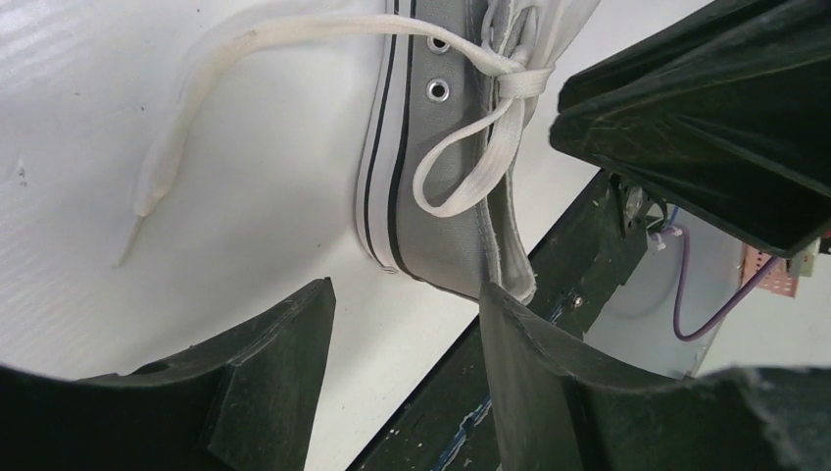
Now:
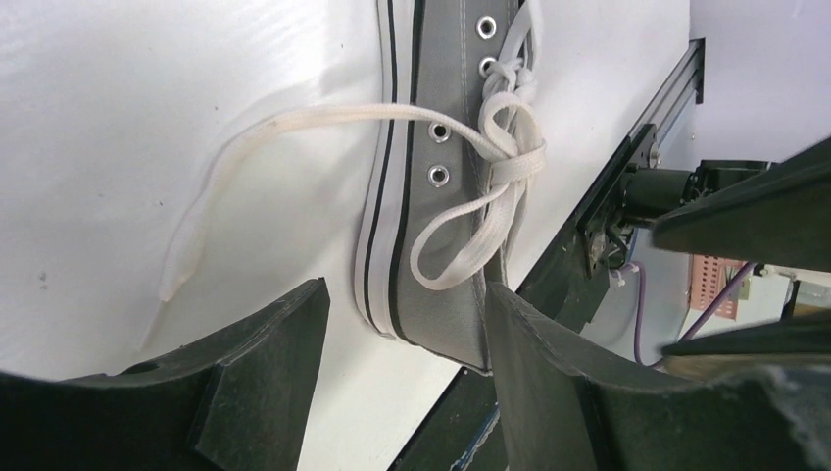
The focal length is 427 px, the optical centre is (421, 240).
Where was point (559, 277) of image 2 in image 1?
[588, 232]
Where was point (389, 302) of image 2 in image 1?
[389, 231]
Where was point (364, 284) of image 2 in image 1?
[364, 213]
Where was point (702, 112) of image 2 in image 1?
hidden
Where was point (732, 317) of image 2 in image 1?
[790, 295]
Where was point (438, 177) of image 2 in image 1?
[437, 92]
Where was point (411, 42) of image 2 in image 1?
out of view
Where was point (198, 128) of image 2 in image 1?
[179, 30]
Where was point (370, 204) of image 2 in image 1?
[372, 128]
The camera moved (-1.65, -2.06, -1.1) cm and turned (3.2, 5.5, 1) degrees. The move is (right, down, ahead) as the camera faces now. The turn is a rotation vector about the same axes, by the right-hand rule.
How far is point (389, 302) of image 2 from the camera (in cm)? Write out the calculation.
Same point in image 1: (389, 231)
Lens distortion: small
With the camera's turn undone = (389, 231) rotated by (-3.2, -5.5, -1) degrees = (347, 256)
Shift in y = 256 − 302 = -46 px
Pixels from centre = 256 − 240 = 16 px
Depth = (focal length × move down − pixels from centre × move ahead) ÷ shift = (427 × (-2.06) − 16 × (-1.1)) ÷ (-46) = (-879.62 − (-17.6)) ÷ (-46) = -862.02 ÷ (-46) = 18.7 cm
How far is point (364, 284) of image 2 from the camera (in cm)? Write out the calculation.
Same point in image 1: (364, 213)
Lens distortion: small
With the camera's turn undone = (364, 213) rotated by (-3.2, -5.5, -1) degrees = (321, 238)
Shift in y = 238 − 284 = -46 px
Pixels from centre = 238 − 240 = -2 px
Depth = (focal length × move down − pixels from centre × move ahead) ÷ shift = (427 × (-2.06) − (-2) × (-1.1)) ÷ (-46) = (-879.62 − 2.2) ÷ (-46) = -881.82 ÷ (-46) = 19.2 cm
